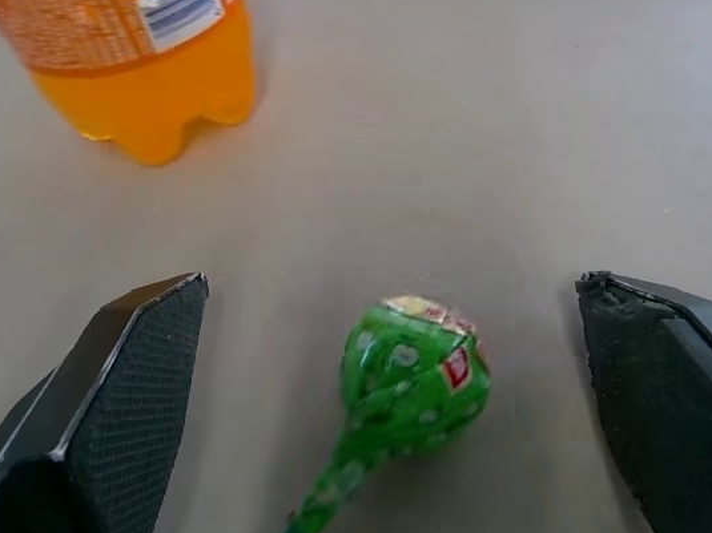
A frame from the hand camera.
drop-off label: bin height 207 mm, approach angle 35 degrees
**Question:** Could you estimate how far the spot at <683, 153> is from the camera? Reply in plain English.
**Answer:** I'd say 5.1 inches.

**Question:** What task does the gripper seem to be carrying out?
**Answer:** It seems to be lining up to grasp the lollipop between its two fingers.

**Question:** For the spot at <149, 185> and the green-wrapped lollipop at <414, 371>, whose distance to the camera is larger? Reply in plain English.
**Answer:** My answer is the spot at <149, 185>.

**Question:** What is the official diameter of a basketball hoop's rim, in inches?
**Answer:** 18 inches

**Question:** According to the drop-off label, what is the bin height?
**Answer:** The bin height is 207 mm.

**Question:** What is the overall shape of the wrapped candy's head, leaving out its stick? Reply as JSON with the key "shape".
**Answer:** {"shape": "round"}

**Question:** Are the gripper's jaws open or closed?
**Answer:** The gripper's jaws are open.

